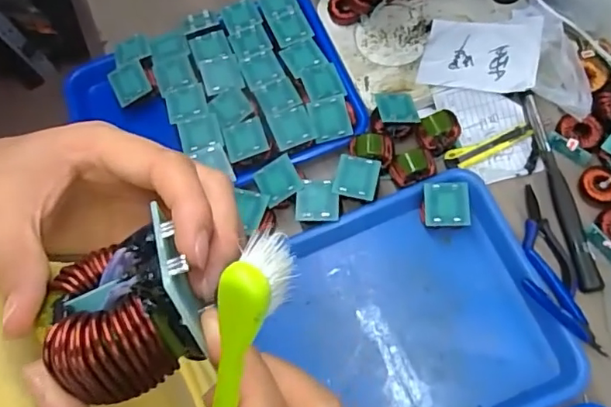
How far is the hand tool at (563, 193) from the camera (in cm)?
57.2
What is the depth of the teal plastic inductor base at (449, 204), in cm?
53.8
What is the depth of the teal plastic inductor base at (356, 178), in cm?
56.1
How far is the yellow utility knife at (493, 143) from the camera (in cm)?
60.2
